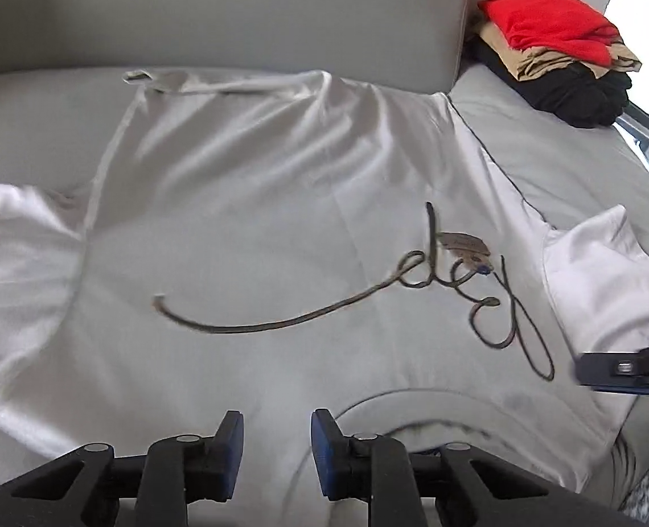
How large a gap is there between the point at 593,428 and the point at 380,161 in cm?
30.4

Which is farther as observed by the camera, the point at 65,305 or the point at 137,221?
the point at 137,221

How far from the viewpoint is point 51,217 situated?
0.245m

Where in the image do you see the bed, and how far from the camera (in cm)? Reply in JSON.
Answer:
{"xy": [565, 135], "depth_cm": 46.9}

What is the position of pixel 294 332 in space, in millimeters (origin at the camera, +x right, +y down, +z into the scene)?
(-16, 38, 231)

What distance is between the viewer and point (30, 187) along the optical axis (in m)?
0.253

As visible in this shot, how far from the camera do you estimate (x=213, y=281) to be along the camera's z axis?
24.8 cm

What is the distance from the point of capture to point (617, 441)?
9.69 inches

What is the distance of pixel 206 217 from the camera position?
29.3 cm

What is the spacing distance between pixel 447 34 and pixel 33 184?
57.8cm

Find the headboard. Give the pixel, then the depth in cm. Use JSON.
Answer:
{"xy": [189, 4], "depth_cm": 48.4}

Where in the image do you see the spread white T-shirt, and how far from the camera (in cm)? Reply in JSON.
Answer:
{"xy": [252, 203], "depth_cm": 31.7}

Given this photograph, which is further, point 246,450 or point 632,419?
point 632,419

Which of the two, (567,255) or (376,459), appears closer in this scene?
(376,459)

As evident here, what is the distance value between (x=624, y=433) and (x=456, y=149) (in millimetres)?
365

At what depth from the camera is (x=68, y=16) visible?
17.63 inches

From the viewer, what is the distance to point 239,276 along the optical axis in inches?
10.14

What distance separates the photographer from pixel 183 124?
1.251 feet

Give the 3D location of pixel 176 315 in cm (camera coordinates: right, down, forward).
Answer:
(-8.1, 2.7, 22.2)

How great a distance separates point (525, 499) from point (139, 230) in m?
0.270
